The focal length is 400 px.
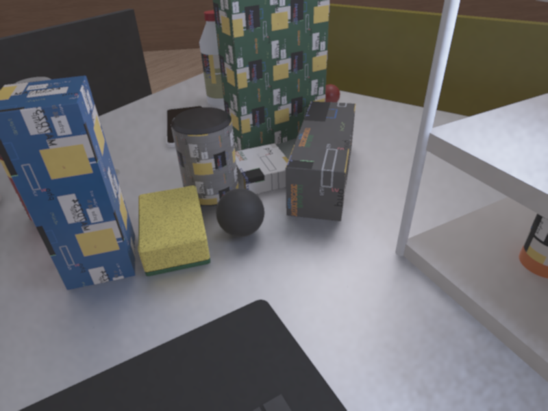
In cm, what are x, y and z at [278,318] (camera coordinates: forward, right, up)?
(36.7, 0.4, -10.3)

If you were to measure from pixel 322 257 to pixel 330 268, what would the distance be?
0.019 metres

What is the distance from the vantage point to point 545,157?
316 millimetres

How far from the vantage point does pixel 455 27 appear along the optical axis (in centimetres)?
80.7

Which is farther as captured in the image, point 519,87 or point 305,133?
point 519,87

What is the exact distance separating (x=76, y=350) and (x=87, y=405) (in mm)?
67

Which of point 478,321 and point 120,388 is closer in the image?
point 120,388

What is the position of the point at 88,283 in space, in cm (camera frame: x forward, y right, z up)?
(42.1, -19.3, -8.1)

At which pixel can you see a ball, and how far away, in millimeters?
[332, 93], 760 millimeters

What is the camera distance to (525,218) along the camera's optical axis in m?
0.463

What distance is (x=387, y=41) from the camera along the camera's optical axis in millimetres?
896

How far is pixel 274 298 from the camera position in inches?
15.83

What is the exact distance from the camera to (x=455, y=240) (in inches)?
17.16

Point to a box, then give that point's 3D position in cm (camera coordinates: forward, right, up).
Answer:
(320, 162), at (47.4, 5.5, 5.1)

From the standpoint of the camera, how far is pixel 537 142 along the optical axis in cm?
33.7

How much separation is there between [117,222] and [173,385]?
16.1 centimetres

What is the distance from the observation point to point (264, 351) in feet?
1.118

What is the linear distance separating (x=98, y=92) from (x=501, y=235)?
1032 millimetres

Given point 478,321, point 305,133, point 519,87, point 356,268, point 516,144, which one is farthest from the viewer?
point 519,87
